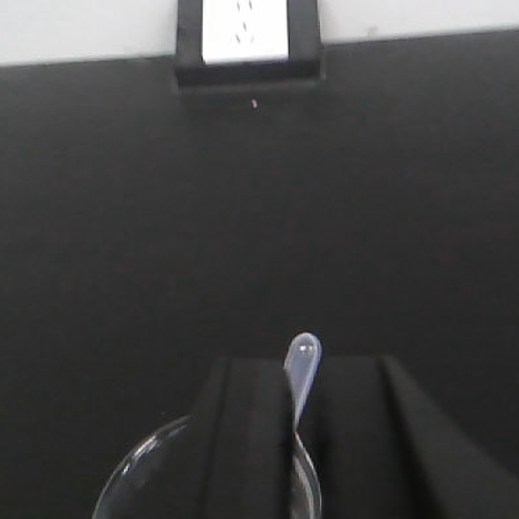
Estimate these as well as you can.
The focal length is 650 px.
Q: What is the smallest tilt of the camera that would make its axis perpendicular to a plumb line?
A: 42 deg
